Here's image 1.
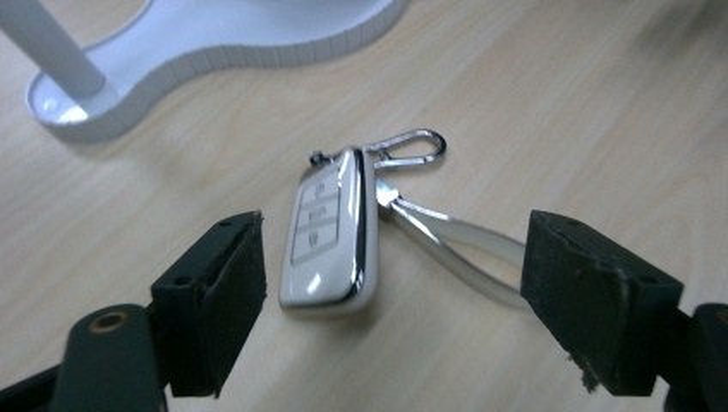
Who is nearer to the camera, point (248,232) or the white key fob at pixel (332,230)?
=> Point (248,232).
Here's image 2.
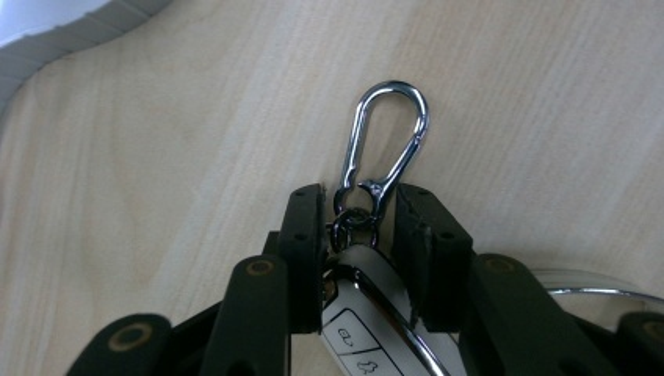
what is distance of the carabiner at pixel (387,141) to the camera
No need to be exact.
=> Approximately 108 millimetres.
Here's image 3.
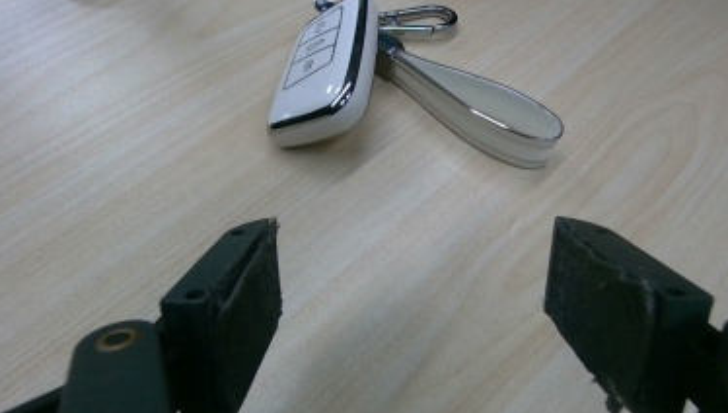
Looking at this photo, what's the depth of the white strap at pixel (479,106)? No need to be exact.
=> Approximately 158 millimetres.
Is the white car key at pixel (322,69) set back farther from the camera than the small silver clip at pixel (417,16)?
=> No.
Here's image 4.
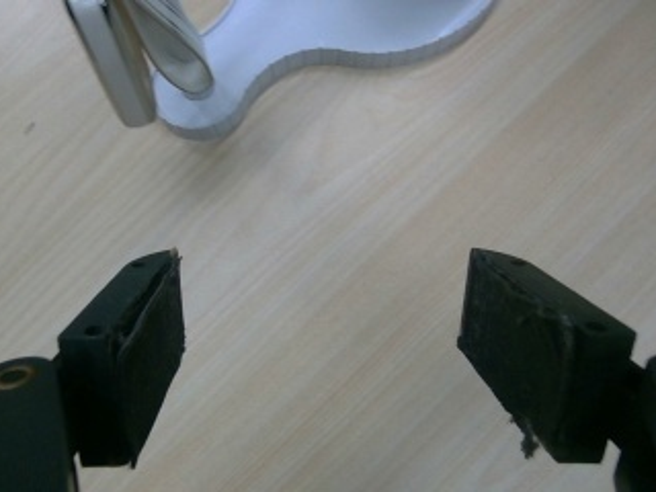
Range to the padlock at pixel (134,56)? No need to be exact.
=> Approximately 154 millimetres.
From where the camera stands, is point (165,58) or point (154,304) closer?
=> Point (154,304).
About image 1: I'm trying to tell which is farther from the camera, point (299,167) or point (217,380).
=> Point (299,167).
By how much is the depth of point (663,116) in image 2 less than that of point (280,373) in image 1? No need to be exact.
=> 41 millimetres.
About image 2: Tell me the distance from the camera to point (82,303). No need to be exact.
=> Approximately 128 millimetres.
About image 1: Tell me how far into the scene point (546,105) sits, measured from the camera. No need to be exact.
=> Approximately 201 millimetres.
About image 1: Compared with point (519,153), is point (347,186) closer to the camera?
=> Yes.
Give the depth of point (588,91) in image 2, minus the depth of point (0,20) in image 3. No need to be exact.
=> -106 millimetres.
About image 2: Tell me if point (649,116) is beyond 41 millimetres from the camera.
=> Yes.
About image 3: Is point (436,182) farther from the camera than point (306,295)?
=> Yes.
